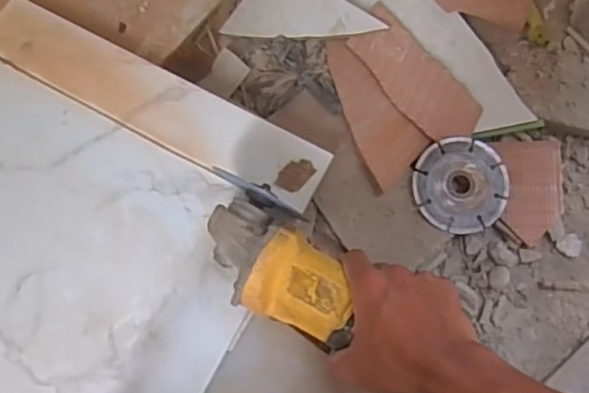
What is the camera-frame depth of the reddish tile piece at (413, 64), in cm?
65.1
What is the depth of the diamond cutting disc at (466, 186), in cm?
62.2
